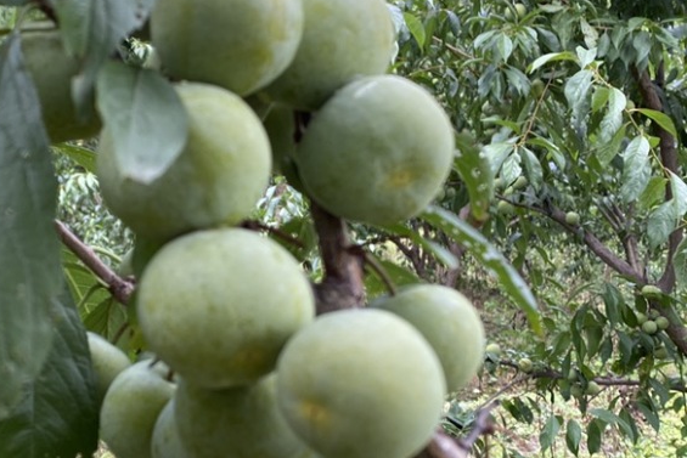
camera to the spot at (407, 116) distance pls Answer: 13 inches.
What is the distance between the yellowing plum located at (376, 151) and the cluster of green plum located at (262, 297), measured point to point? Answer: 2 inches.
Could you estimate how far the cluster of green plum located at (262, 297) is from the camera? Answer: 12 inches.
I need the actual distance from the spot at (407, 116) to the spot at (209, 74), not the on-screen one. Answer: 2 inches.
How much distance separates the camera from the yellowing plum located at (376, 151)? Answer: 13 inches.
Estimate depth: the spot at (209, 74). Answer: 13 inches.
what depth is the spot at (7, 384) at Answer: 13 inches.
